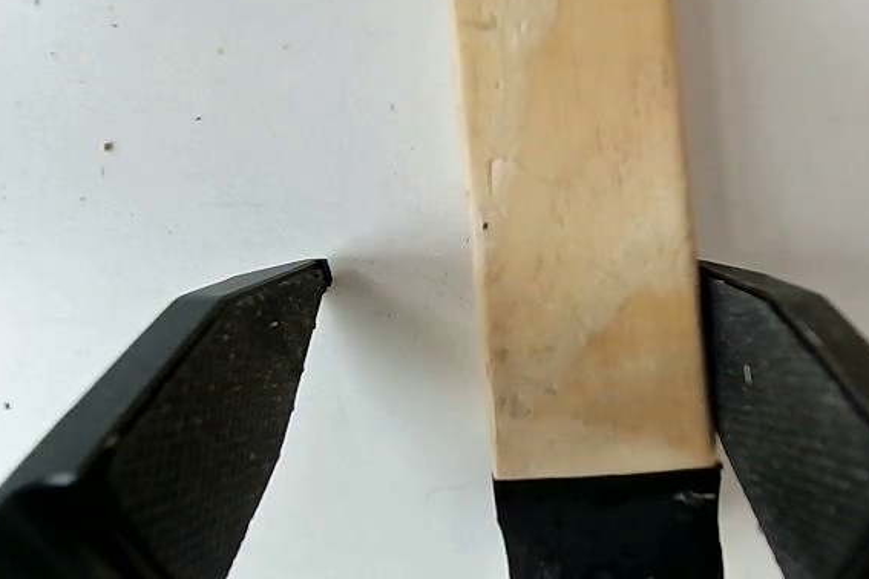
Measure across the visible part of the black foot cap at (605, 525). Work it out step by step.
Real span ≈ 3.7 cm
Edge pixels: (501, 527), (717, 523)
Apparent span = sqrt((717 - 501)^2 + (527 - 523)^2) = 216 px
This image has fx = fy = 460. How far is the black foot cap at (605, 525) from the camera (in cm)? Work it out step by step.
Distance = focal length * real span / apparent span = 460 * 3.7 / 216 = 7.9 cm
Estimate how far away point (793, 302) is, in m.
0.07
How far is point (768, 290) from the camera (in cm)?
6.9
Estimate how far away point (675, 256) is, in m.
0.08
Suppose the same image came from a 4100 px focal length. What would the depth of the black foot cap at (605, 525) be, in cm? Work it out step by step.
Distance = focal length * real span / apparent span = 4100 * 3.7 / 216 = 70.2 cm
